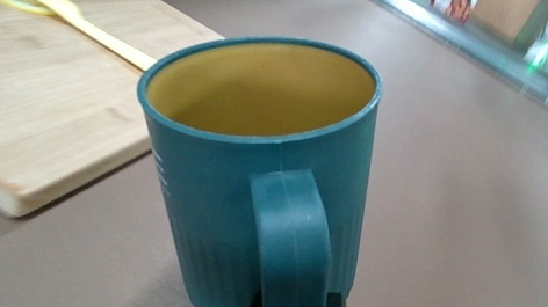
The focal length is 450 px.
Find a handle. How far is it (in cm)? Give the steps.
Position in the image: (290, 261)
Edges: (260, 281), (329, 275)
Apparent size = √((329 - 260)² + (281 - 275)²) = 69 px
Physical size ≈ 1.8 cm
Depth = focal length × physical size / apparent size = 450 × 1.8 / 69 = 11.7 cm
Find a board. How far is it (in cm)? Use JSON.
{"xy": [20, 110], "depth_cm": 26.1}
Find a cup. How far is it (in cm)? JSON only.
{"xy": [242, 168], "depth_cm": 11.6}
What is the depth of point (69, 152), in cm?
25.3
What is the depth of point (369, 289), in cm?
29.9
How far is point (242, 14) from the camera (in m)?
0.649
